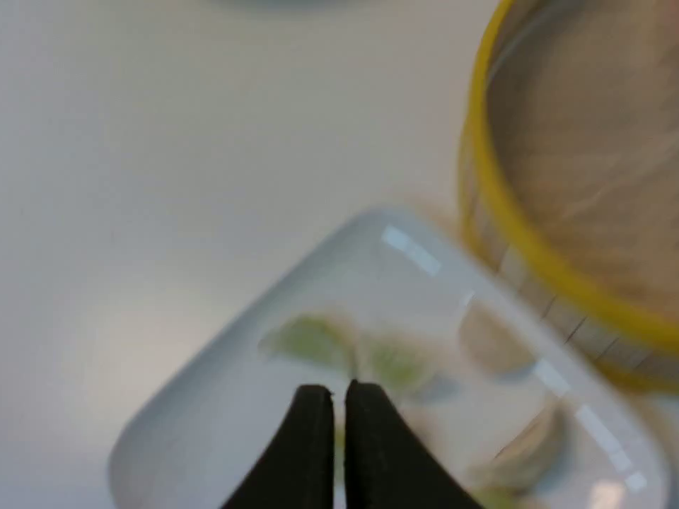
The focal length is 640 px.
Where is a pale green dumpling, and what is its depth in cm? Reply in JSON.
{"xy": [310, 341], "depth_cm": 39.9}
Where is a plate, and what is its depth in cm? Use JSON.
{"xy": [388, 276], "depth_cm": 40.7}
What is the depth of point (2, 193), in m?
0.493
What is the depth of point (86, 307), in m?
0.446
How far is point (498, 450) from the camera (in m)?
0.360
